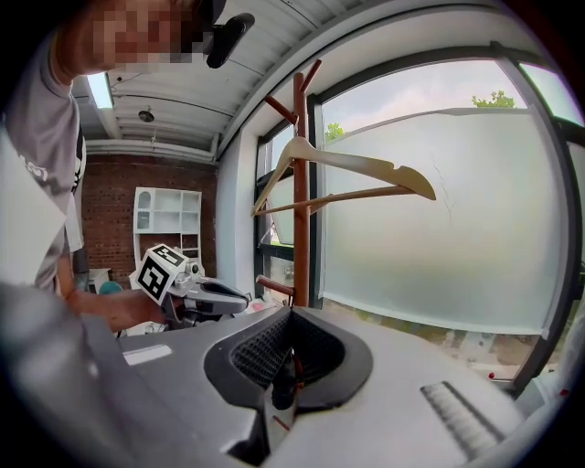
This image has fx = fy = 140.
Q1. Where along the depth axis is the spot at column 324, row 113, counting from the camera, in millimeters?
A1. 1044 mm

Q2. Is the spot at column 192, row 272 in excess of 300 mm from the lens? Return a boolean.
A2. false

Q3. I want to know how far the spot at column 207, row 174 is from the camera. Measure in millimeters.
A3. 2243 mm

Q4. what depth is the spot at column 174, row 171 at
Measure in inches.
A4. 71.7 in

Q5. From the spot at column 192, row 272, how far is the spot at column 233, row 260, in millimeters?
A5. 1517 mm

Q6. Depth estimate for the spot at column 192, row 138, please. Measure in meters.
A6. 1.819 m

